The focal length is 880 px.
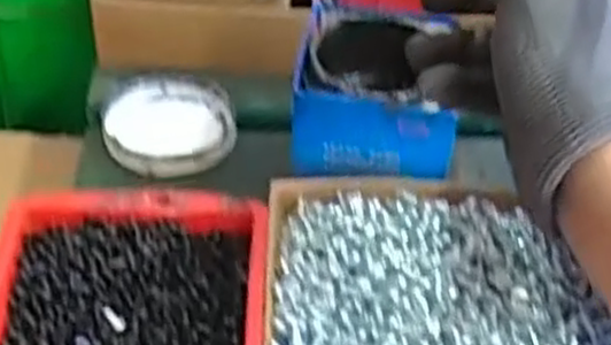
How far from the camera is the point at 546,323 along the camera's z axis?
43.3 centimetres

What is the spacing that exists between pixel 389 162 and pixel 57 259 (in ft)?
0.60

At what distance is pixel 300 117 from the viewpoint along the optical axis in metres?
0.49

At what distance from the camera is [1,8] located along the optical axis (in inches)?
29.06

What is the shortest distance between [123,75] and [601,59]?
0.43 metres

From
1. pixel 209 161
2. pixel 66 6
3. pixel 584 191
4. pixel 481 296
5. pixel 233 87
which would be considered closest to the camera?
pixel 584 191

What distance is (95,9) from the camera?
636mm

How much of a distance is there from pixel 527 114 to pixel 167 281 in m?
0.22

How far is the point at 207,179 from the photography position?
61.1 cm

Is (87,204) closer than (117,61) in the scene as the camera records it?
Yes

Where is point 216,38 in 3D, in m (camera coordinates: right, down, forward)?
(-0.063, -0.095, 0.635)

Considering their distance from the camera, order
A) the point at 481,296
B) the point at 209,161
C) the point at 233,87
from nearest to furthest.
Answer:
the point at 481,296 → the point at 209,161 → the point at 233,87

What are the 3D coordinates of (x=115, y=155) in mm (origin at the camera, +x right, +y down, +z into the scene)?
(-121, -11, 572)

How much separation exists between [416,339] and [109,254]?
159mm

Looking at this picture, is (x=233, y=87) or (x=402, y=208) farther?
(x=233, y=87)

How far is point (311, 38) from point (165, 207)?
129 millimetres

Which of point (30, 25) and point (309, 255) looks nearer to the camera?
point (309, 255)

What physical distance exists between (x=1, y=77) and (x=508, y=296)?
1.702 ft

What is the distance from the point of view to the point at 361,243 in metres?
0.47

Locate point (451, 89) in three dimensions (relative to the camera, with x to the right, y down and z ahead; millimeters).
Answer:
(57, -32, 342)

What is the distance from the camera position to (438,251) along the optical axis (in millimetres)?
468

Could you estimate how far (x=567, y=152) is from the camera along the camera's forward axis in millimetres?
278

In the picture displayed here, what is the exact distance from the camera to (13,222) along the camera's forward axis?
0.46 m
